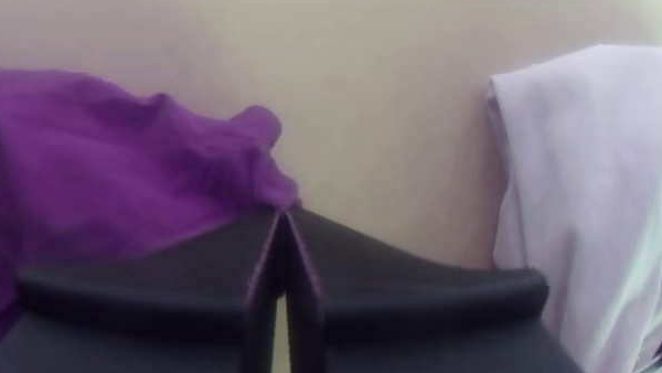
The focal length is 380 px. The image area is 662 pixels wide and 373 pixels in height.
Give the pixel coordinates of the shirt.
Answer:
(75, 161)

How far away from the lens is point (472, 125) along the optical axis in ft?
0.60

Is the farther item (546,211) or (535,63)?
(535,63)

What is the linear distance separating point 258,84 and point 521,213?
138 mm

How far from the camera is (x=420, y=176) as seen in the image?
18.0cm

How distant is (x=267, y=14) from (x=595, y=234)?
0.606 ft

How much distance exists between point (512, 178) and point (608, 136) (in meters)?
0.05

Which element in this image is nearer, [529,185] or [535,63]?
[529,185]

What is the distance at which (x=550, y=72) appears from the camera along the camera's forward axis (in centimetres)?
15.3

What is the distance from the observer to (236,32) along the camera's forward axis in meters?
0.18

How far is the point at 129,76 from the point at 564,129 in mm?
215

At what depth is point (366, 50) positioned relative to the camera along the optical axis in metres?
0.18

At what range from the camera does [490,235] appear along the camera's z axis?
0.18 metres

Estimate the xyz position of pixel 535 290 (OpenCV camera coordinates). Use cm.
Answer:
(2.7, 1.5, 4.4)

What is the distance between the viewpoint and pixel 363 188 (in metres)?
0.18

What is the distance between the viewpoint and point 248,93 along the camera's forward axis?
179mm

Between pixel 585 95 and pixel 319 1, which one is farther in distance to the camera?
pixel 319 1

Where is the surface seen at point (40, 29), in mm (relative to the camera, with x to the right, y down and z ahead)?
(-186, -93, 175)
